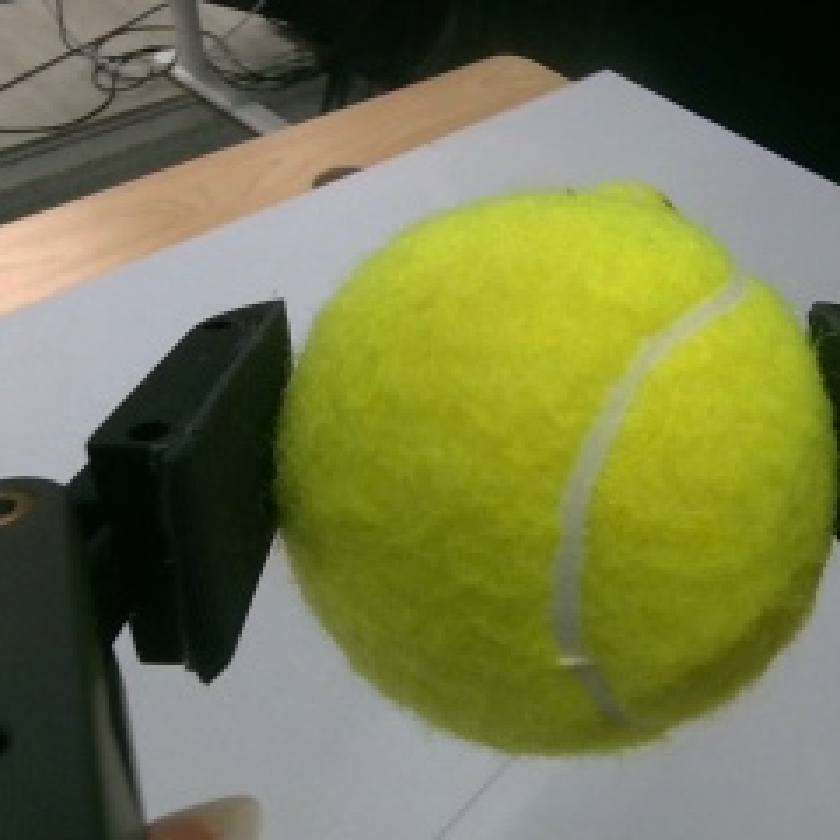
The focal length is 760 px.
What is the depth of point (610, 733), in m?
0.07
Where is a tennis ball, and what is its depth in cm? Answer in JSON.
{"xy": [554, 484], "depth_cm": 6.0}
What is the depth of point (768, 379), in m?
0.07
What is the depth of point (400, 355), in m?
0.07
